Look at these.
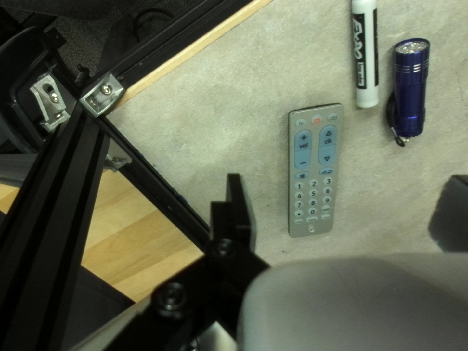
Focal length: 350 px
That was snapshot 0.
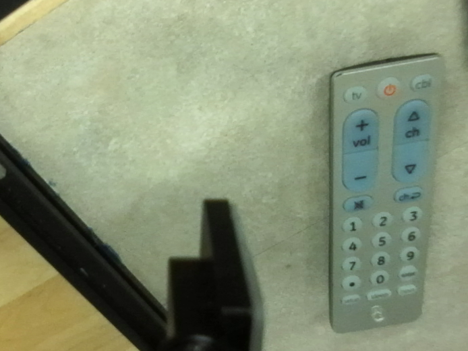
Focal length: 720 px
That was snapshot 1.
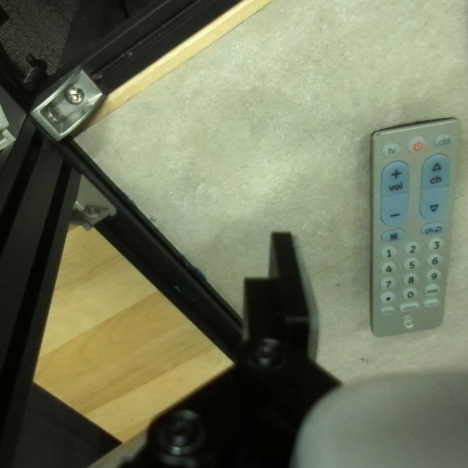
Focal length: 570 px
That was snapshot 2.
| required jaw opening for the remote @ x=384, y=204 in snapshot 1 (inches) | 1.9 |
